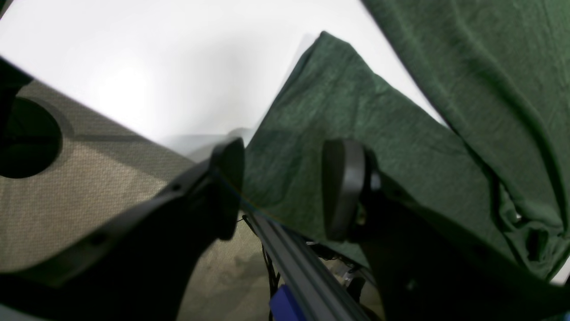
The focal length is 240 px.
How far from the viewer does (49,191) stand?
643mm

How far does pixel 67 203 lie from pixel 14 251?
0.191 metres

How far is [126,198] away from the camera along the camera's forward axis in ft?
2.370

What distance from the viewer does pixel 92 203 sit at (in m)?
0.691

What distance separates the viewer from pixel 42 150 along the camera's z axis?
0.595 m

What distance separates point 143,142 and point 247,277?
67.8 cm

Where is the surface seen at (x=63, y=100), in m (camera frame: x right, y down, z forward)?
(-0.568, -0.156, 0.600)

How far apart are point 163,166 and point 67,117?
25.5 centimetres

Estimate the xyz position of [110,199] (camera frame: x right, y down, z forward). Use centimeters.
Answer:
(-52.7, 10.6, 70.6)

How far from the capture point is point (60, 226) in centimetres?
67.6

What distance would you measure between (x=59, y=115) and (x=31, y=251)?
40.0cm

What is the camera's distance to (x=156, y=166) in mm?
730

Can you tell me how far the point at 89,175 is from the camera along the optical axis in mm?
669

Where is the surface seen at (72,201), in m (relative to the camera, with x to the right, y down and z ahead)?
(-0.610, 0.108, 0.670)

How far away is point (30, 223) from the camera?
2.120 ft

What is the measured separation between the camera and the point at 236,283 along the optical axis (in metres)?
1.008
